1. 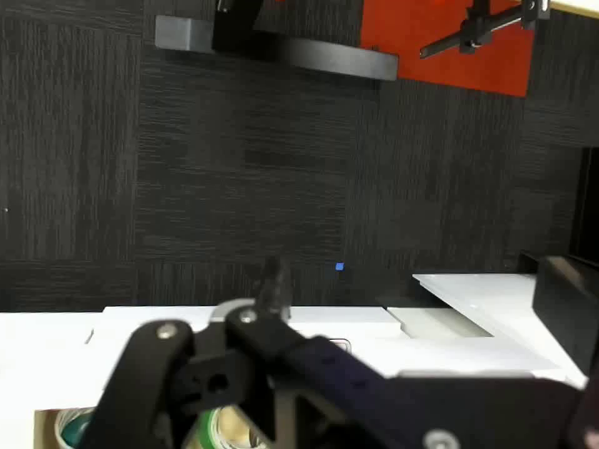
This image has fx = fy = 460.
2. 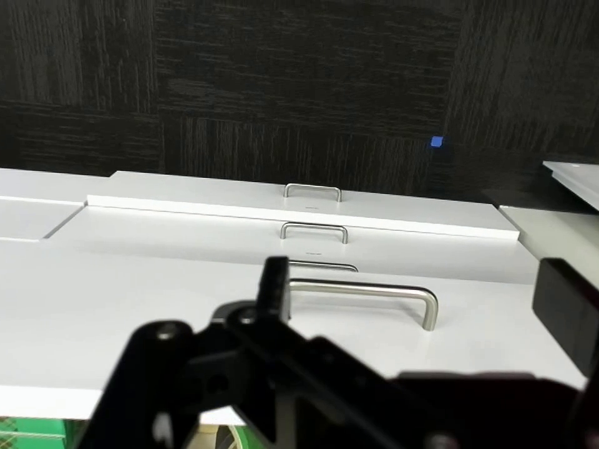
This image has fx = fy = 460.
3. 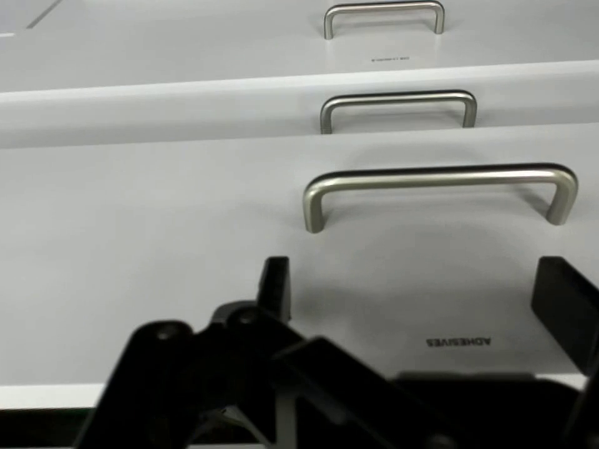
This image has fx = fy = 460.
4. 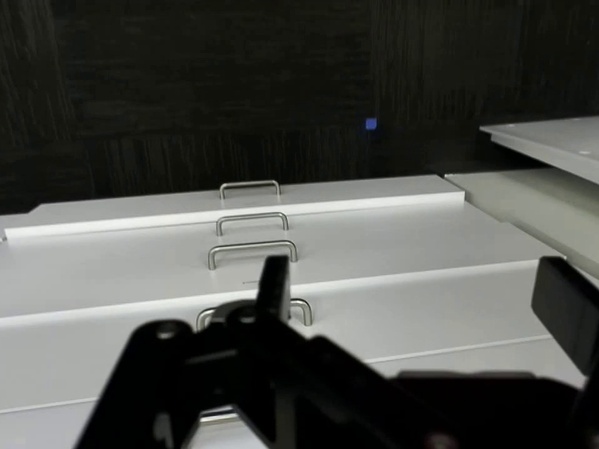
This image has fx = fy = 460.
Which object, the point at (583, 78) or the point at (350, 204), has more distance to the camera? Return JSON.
{"answer": "point at (583, 78)"}
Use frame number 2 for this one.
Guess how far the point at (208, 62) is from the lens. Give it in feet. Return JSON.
{"answer_ft": 3.2}
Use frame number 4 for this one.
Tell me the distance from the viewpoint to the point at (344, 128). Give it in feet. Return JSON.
{"answer_ft": 3.4}
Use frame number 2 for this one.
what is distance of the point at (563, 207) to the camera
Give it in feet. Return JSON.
{"answer_ft": 3.6}
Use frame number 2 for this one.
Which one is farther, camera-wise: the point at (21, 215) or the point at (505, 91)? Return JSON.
{"answer": "point at (505, 91)"}
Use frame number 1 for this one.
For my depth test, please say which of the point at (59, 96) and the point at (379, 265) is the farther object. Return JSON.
{"answer": "point at (379, 265)"}
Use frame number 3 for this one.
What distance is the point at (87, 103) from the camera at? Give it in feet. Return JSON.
{"answer_ft": 1.3}
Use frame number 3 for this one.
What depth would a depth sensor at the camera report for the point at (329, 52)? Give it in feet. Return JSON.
{"answer_ft": 1.4}
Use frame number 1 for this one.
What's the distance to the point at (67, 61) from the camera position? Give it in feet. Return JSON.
{"answer_ft": 4.1}
